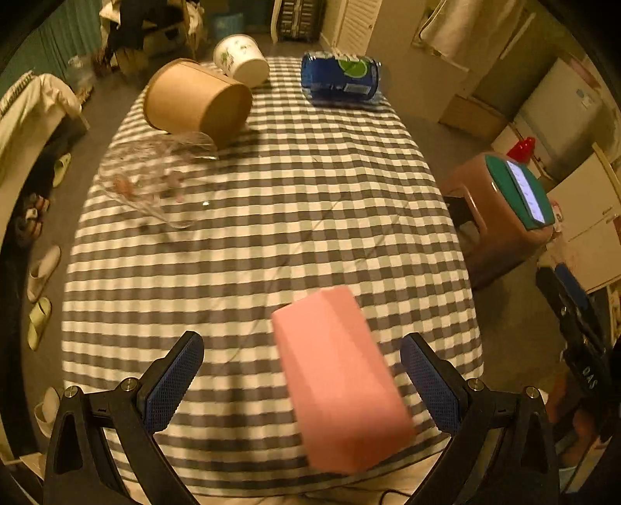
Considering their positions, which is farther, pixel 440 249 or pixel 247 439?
pixel 440 249

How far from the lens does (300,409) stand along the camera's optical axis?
10.9cm

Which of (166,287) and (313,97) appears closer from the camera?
(166,287)

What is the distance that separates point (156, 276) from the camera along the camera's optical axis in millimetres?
165

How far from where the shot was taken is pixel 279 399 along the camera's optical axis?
146mm

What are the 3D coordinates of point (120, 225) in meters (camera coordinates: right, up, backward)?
(-0.171, 0.038, -0.176)

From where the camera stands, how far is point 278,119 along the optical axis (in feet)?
0.794

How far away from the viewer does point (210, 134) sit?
7.29 inches

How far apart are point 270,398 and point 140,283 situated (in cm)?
13.4

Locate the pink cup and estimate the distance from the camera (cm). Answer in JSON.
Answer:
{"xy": [342, 385], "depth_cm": 10.4}

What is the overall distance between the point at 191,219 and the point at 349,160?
0.163 metres

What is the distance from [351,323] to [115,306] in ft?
0.597

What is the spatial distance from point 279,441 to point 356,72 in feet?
1.264

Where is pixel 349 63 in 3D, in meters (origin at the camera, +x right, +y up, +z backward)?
(0.059, 0.252, -0.214)

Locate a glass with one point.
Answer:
(155,183)

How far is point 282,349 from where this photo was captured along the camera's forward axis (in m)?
0.121

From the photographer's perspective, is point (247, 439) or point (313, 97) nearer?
point (247, 439)

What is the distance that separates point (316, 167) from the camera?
0.715 ft

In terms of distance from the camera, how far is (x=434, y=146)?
106.0 cm
